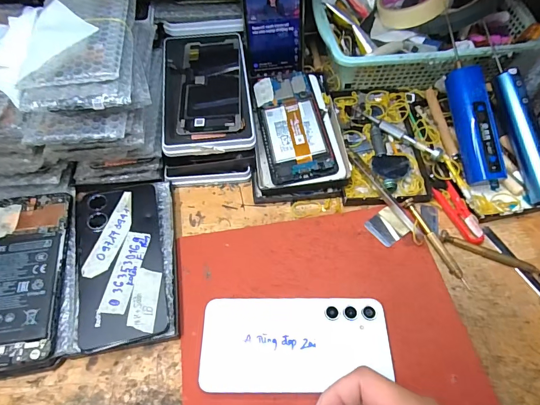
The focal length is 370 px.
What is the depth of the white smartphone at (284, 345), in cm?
31.7
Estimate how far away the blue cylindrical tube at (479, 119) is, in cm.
41.1
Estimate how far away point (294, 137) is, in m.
0.427
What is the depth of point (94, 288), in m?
0.339
